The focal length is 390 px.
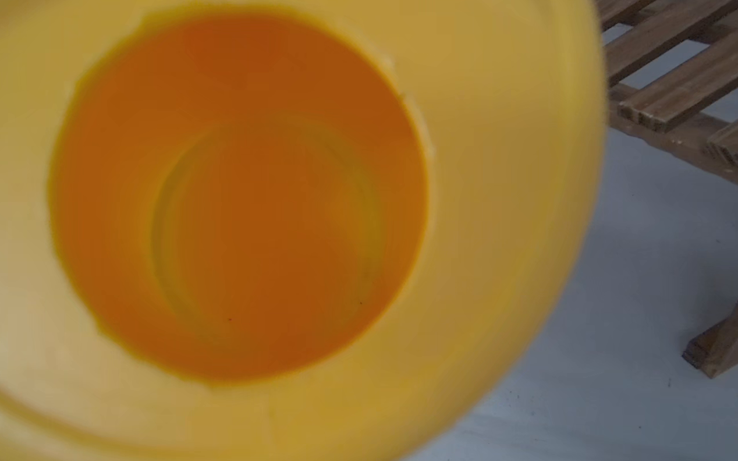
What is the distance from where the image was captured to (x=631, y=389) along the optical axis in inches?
10.82

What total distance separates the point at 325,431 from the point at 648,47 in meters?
0.279

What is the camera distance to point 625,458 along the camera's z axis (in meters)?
0.254

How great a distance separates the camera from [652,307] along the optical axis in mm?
304

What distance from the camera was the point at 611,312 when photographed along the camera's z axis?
30.9 centimetres

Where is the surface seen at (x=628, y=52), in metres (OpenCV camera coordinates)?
(0.144, -0.094, 0.247)

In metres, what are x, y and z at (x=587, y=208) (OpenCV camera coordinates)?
(0.032, -0.003, 0.065)

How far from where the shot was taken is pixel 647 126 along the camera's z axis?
21.4 cm

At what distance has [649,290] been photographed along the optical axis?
312mm

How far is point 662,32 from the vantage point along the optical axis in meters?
0.251

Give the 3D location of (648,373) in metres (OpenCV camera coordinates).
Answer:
(0.175, 0.085, 0.279)

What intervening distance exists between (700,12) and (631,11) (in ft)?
0.120

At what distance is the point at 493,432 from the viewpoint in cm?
27.8

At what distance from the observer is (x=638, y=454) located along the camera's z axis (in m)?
0.253
